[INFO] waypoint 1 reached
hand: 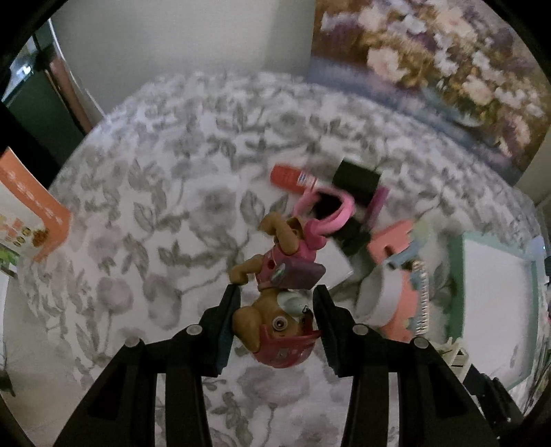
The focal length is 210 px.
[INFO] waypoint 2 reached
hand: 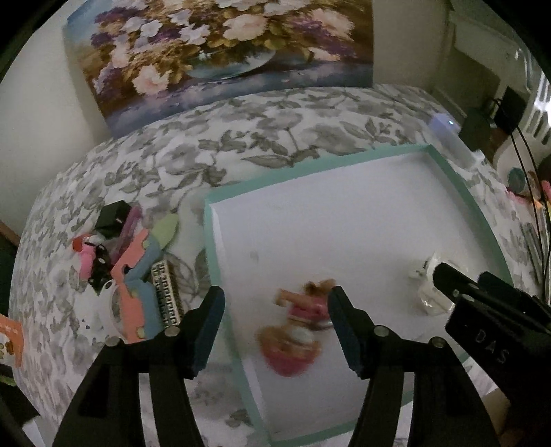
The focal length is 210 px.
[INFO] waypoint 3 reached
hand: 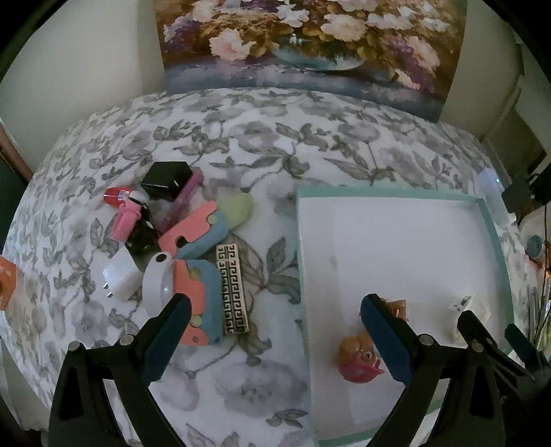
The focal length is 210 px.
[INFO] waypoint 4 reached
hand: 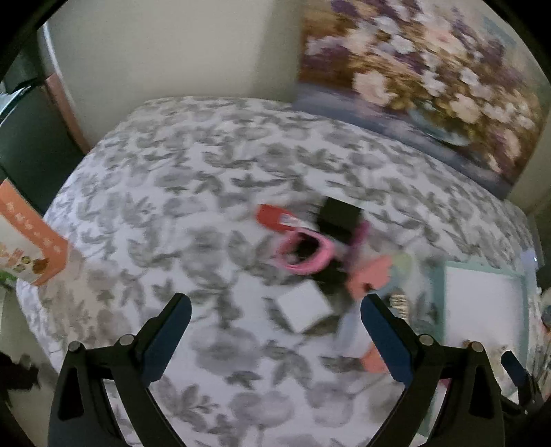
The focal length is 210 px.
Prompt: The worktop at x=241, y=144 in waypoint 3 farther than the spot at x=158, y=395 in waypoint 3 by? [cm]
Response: 12.0

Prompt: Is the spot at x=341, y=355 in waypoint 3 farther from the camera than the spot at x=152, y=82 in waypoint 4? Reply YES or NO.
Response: NO

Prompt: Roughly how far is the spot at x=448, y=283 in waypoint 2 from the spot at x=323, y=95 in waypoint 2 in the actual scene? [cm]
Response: 35.8

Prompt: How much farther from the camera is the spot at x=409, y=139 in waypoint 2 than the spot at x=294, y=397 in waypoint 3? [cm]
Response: 10.6

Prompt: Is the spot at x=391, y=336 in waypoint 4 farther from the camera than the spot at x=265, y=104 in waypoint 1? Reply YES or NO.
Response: NO

